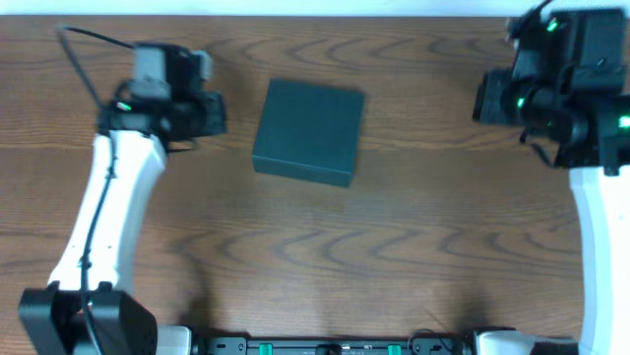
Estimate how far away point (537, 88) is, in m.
0.487
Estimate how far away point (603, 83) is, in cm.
42.0
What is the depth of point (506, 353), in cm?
58.8
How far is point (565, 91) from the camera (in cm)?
44.8
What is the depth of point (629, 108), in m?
0.373
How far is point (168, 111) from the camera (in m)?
0.531
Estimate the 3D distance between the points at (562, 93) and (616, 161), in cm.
10.6
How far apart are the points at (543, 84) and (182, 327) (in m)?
0.594
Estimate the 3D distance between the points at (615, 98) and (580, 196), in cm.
9.1
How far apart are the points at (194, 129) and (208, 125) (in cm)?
3.6
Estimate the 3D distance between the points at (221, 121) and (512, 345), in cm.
50.5
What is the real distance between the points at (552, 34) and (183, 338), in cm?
61.1
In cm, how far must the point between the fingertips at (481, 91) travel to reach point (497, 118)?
10.5
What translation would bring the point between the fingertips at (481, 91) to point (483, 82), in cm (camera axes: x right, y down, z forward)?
-3.4, 0.8, -9.9
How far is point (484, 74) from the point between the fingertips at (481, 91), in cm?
10.5
